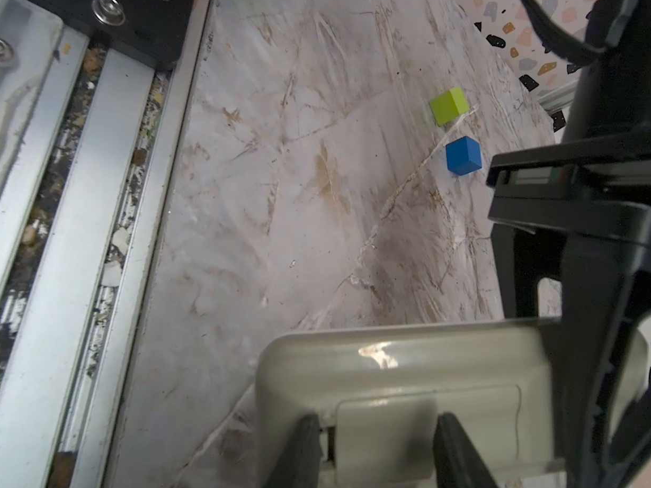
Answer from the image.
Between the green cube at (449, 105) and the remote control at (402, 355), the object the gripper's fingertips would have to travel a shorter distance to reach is the remote control.
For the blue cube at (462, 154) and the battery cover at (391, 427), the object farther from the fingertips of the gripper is the blue cube.
